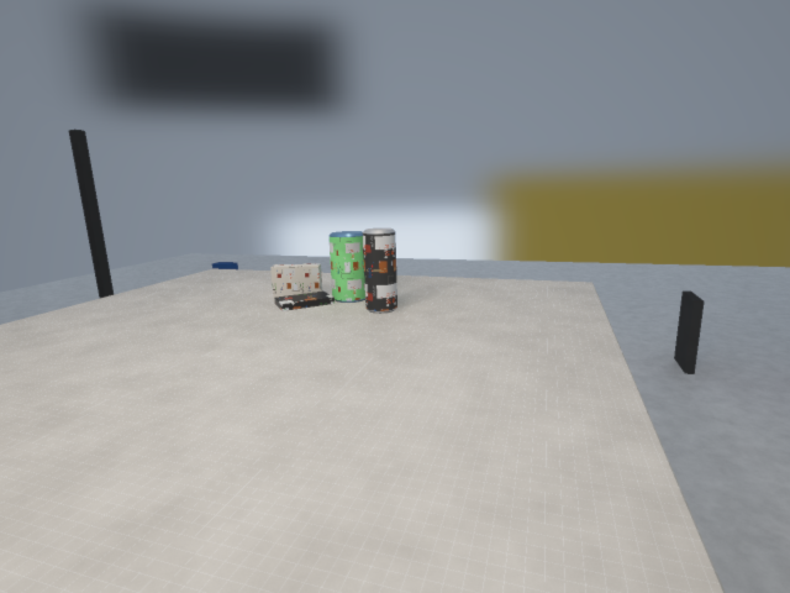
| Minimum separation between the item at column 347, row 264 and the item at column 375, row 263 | 4.1 centimeters |
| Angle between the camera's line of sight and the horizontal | 14° |
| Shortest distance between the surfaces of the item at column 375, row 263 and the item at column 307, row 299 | 7.1 centimeters |
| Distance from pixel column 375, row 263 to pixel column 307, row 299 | 15.4 centimeters |
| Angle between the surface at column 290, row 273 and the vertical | 2° |
